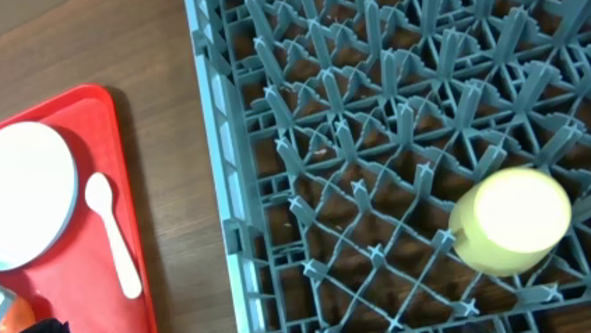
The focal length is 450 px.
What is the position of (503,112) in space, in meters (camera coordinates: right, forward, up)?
(0.188, 0.429, 0.049)

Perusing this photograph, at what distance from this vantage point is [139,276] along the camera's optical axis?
467 mm

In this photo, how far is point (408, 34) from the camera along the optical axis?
0.48 metres

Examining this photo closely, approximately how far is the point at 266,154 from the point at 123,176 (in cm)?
17.0

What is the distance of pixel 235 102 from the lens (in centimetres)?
47.5

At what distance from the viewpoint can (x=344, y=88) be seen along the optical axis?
1.561 feet

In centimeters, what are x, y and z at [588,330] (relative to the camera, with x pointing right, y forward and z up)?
(23.3, 37.5, -13.1)

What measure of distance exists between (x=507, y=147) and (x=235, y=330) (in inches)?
12.03

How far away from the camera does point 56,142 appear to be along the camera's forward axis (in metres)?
0.53

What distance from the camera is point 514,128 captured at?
42.5cm

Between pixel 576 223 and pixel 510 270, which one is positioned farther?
pixel 576 223

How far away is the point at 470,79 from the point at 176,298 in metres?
0.37

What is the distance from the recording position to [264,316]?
36.2cm

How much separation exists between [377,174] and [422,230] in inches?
2.59

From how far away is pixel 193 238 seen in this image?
1.554 ft

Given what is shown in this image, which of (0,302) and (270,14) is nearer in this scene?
(0,302)

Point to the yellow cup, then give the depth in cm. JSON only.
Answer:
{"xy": [512, 218], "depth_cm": 30.4}

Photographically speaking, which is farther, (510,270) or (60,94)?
(60,94)
